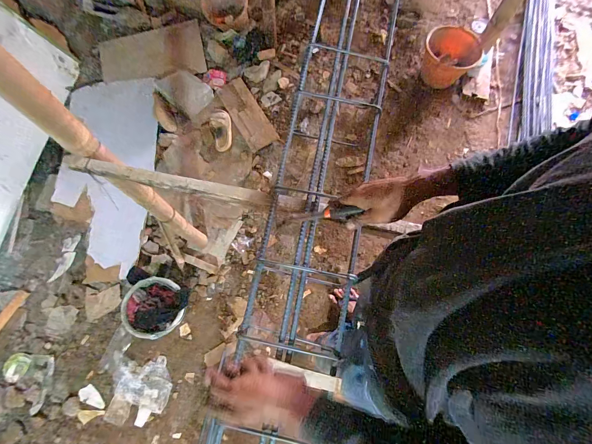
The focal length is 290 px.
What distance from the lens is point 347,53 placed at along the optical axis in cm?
167.0

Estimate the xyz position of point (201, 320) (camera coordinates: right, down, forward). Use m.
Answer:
(-0.438, 0.459, 1.367)

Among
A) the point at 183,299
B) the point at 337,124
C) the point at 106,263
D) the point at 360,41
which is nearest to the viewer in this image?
the point at 183,299

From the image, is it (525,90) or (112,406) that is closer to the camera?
(112,406)

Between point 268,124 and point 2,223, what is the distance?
143.8cm

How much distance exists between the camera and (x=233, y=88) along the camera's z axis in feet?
5.61

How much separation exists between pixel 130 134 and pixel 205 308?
1192 mm

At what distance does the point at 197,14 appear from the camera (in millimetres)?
1728

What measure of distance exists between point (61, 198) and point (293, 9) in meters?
1.67

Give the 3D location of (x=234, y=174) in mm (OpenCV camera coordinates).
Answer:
(-316, -243, 1522)

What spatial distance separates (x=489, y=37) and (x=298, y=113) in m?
1.00

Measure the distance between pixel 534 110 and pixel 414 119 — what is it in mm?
614

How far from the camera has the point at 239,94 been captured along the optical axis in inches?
66.43

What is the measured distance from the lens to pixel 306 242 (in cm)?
140.8

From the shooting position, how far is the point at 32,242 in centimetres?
148.2

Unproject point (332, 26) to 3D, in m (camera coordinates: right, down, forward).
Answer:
(0.210, -1.124, 1.694)

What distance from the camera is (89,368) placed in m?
1.31

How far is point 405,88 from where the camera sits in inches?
61.66

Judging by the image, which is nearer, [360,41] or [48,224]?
[48,224]

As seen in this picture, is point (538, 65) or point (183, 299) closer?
point (183, 299)

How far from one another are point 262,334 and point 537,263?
1.13 meters

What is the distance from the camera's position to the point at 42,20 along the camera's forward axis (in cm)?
148.2

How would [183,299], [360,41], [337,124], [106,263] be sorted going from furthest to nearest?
1. [360,41]
2. [337,124]
3. [106,263]
4. [183,299]
